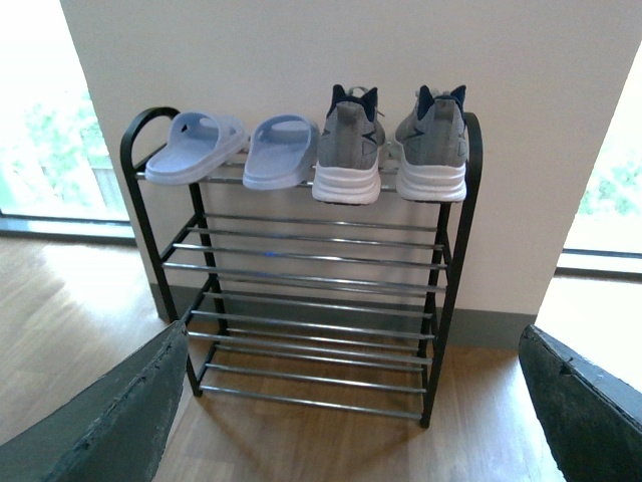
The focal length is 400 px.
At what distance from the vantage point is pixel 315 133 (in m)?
0.540

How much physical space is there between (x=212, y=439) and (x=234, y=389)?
0.117 m

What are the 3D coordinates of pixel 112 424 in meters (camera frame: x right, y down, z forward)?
(-0.036, 0.031, 0.068)

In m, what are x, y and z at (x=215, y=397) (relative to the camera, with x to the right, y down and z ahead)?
(-0.234, 0.334, 0.878)

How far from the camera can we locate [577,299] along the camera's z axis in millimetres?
1122

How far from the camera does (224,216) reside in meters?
0.814

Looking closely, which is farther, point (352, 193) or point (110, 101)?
point (110, 101)

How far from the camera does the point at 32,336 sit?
1041 mm

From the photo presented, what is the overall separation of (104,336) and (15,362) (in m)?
0.202

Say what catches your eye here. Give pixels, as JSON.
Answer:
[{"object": "rack", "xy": [312, 302]}]

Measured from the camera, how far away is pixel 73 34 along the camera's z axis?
0.655 metres

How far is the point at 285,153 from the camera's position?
1.783 feet

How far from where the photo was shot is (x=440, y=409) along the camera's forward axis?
83.9 cm

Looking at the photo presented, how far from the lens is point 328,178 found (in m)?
0.506

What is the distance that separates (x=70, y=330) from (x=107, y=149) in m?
0.575

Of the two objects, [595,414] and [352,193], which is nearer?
[595,414]

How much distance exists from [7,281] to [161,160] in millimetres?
1014
